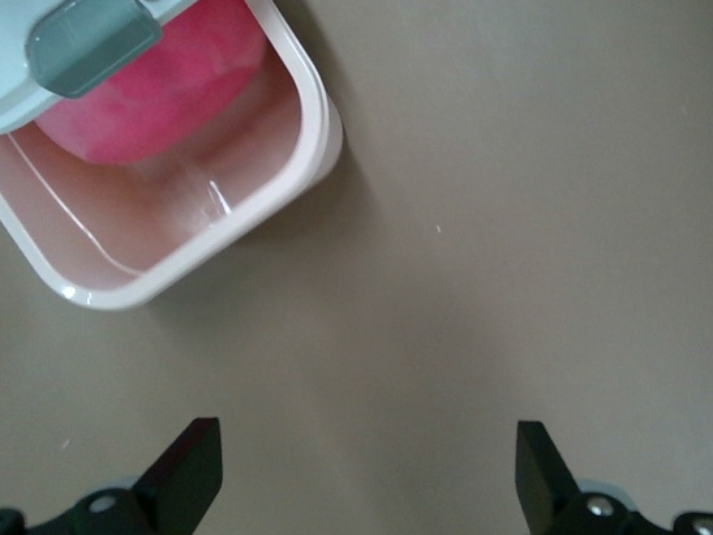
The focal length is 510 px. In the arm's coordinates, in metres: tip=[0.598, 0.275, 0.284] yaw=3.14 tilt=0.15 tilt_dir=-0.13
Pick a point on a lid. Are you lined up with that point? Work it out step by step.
Lid: pixel (78, 3)
Where the gripper would land: (438, 286)
Error right in the image ~ -0.177 m
Error up in the image ~ 0.183 m
Image right, in the arm's axes = (cos(yaw), sin(yaw)) = (cos(3.14), sin(3.14)) = (-1.000, 0.002)
Image up, in the arm's axes = (-sin(yaw), cos(yaw)) = (-0.002, -1.000)
Move = error right * image right + error up * image up = -0.177 * (-1.000, 0.002) + 0.183 * (-0.002, -1.000) = (0.177, -0.183) m
Target = tip + move = (0.598, 0.275) + (0.177, -0.183) = (0.775, 0.092) m
Length of the move = sqrt(0.177**2 + (-0.183)**2) = 0.255 m
Lined up (within 0.02 m)? 0.255 >= 0.02, so no
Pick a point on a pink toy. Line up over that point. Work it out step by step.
Pink toy: pixel (188, 77)
Where the gripper would land: (438, 286)
Error right in the image ~ -0.167 m
Error up in the image ~ 0.164 m
Image right, in the arm's axes = (cos(yaw), sin(yaw)) = (cos(3.14), sin(3.14)) = (-1.000, 0.002)
Image up, in the arm's axes = (-sin(yaw), cos(yaw)) = (-0.002, -1.000)
Move = error right * image right + error up * image up = -0.167 * (-1.000, 0.002) + 0.164 * (-0.002, -1.000) = (0.167, -0.164) m
Target = tip + move = (0.598, 0.275) + (0.167, -0.164) = (0.765, 0.111) m
Length of the move = sqrt(0.167**2 + (-0.164)**2) = 0.234 m
Lined up already (within 0.02 m)? 0.234 >= 0.02, so no
